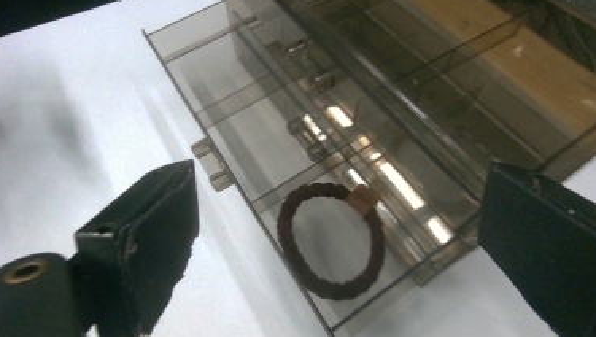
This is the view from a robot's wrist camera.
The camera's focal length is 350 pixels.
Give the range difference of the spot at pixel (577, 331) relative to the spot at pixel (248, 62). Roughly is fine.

-8 inches

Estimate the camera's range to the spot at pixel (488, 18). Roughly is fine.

8 inches

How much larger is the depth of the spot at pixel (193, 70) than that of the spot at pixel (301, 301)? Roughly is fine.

4 inches

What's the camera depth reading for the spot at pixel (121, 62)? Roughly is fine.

12 inches

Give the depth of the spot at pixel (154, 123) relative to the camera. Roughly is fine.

11 inches

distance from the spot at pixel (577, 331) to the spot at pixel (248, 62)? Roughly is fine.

10 inches

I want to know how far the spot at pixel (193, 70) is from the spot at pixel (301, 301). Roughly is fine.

8 inches

